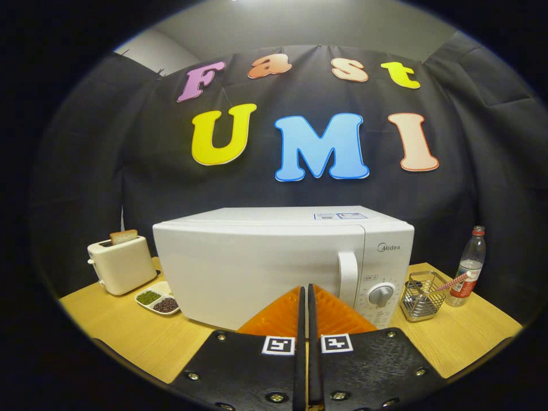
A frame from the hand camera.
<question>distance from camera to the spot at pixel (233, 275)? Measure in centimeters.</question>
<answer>Depth: 23.4 cm.</answer>
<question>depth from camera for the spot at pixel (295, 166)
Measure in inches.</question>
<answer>Depth: 25.7 in.</answer>
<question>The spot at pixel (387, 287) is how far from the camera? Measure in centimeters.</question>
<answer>19.6 cm, roughly.</answer>
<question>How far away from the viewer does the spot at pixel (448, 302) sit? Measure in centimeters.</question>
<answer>About 21.7 cm.</answer>
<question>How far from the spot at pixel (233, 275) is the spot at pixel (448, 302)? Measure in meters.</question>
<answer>Estimated: 0.459 m.</answer>
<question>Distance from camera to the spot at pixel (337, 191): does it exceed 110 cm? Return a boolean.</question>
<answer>False</answer>
